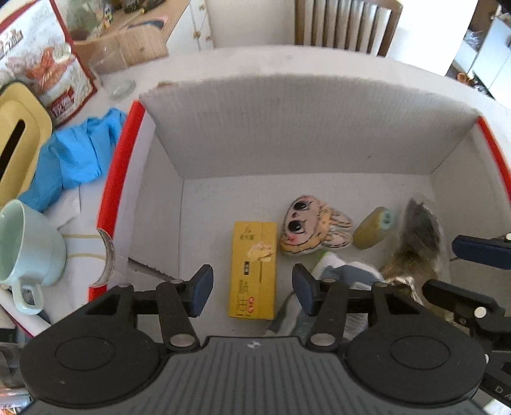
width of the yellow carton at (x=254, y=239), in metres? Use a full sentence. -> The span of the yellow carton at (x=254, y=239) from edge to edge is 0.03 metres.
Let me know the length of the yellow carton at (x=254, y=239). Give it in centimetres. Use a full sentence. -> Along its longest axis, the yellow carton at (x=254, y=239) measures 7 centimetres.
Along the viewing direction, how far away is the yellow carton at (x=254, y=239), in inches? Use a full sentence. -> The z-distance from the camera to the yellow carton at (x=254, y=239) is 7 inches.
